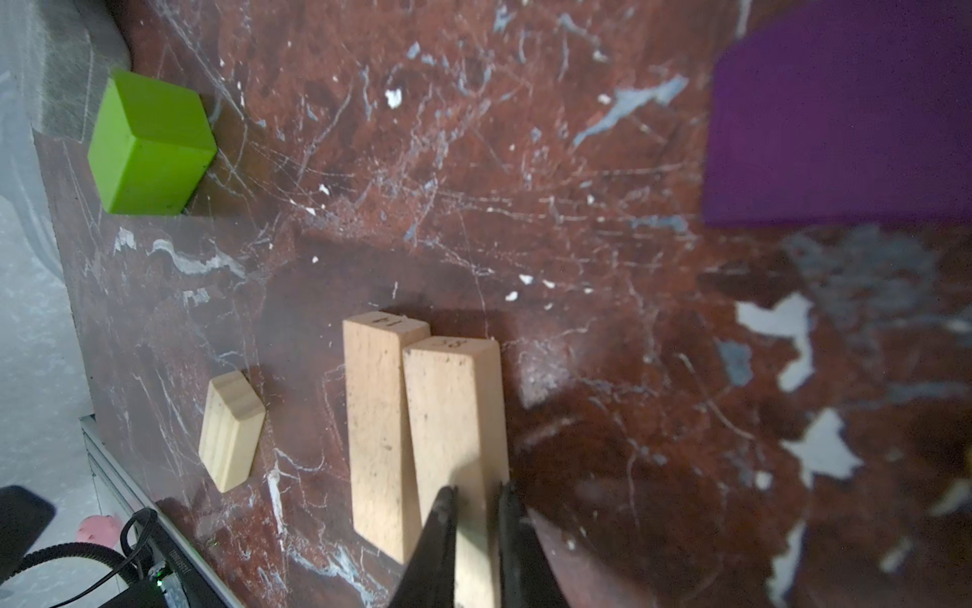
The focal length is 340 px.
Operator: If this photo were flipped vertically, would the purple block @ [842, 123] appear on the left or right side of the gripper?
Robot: Right.
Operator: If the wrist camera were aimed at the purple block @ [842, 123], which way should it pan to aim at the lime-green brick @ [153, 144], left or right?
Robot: Left.
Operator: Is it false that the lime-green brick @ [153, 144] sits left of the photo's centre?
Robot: No.
